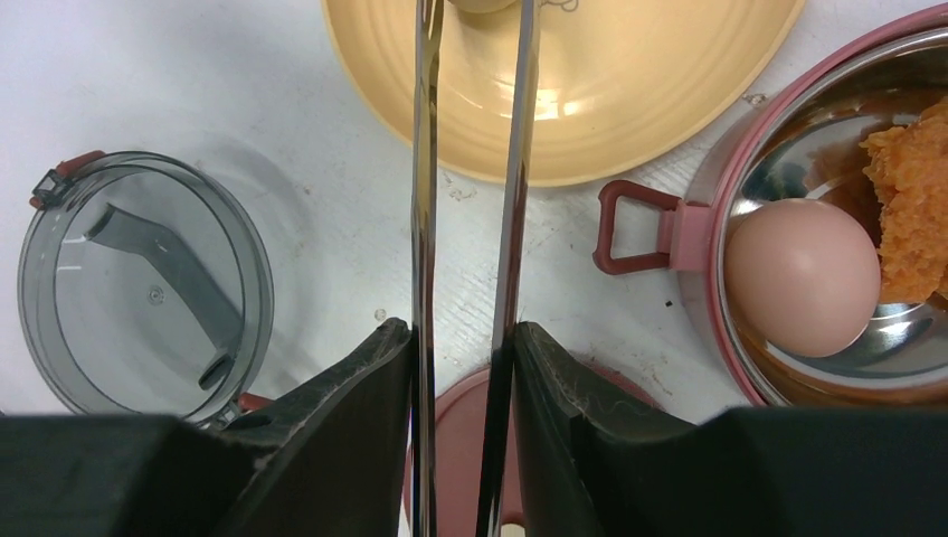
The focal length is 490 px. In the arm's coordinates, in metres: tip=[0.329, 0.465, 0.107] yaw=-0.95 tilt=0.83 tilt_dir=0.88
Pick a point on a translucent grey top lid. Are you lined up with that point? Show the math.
Translucent grey top lid: pixel (147, 284)
Spot straight below the gripper: (515, 290)
Error right in the image ≈ -0.218 m
Error up in the image ≈ -0.003 m
Image right, in the arm's axes = (cos(yaw), sin(yaw)) = (cos(-0.95), sin(-0.95)) = (0.582, -0.813)
Image up, in the arm's axes = (-sin(yaw), cos(yaw)) = (0.813, 0.582)
Move = error right × image right + error up × image up = -0.218 × (0.582, -0.813) + (-0.003) × (0.813, 0.582) = (-0.129, 0.175) m
Target = tip + move = (0.329, 0.465) + (-0.129, 0.175) = (0.200, 0.640) m
Length of the move = √((-0.129)² + 0.175²) = 0.217 m
Lined up (within 0.02 m)? 0.217 ≥ 0.02, so no
